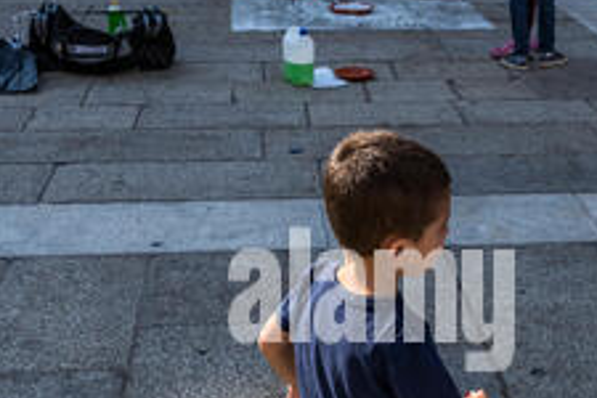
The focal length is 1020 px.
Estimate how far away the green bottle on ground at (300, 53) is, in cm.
725.6
